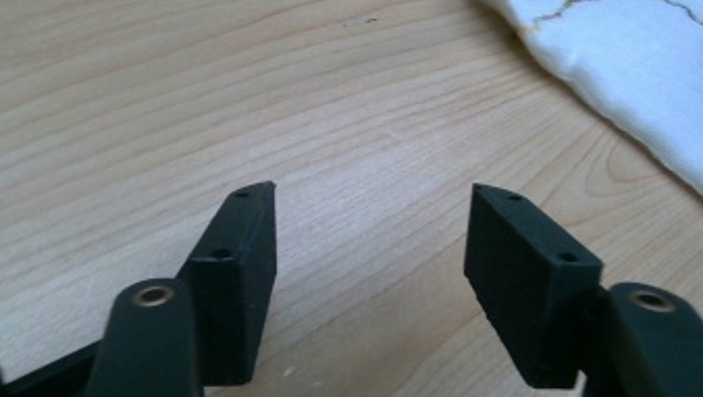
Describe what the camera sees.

Two black gripper fingers reach in from the bottom of the view, open with nothing held between them. Below them is a pale surface with visible wood grain. A piece of white cloth with thin coloured lines on it is partly visible in the top right corner.

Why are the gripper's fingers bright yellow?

They aren't yellow; they're black.

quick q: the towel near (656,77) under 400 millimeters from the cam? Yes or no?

Yes

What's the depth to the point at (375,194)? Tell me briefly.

The distance from the camera to the point at (375,194) is 142 millimeters.

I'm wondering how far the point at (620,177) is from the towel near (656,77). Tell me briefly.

Measured point to point, the towel near (656,77) and the point at (620,177) are 57 millimeters apart.

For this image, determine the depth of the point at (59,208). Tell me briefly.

Looking through the camera, the point at (59,208) is about 117 millimeters away.

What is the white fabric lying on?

A light wooden surface.

